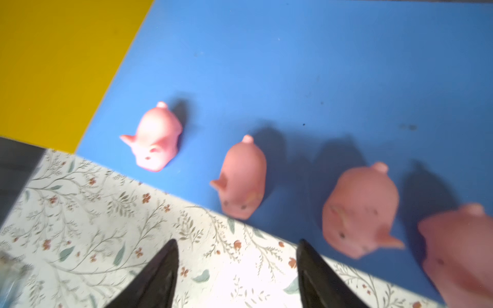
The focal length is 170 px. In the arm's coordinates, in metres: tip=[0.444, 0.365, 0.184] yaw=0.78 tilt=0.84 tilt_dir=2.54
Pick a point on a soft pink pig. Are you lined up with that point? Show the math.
Soft pink pig: at (360, 207)
Going straight down, the gripper lands at: (260, 229)
Error right in the image ≈ 0.066 m
Error up in the image ≈ 0.019 m
Image right, in the arm's axes = (cos(yaw), sin(yaw)) = (cos(0.78), sin(0.78)) = (0.711, 0.703)
Image up, in the arm's axes = (-sin(yaw), cos(yaw)) = (-0.703, 0.711)
Move = error right × image right + error up × image up = 0.066 × (0.711, 0.703) + 0.019 × (-0.703, 0.711) = (0.034, 0.060) m
Goal = tip + move = (0.444, 0.365) + (0.034, 0.060) = (0.478, 0.425) m
Length of the move = √(0.034² + 0.060²) = 0.069 m
Lined up (within 0.02 m)? 0.069 ≥ 0.02, so no
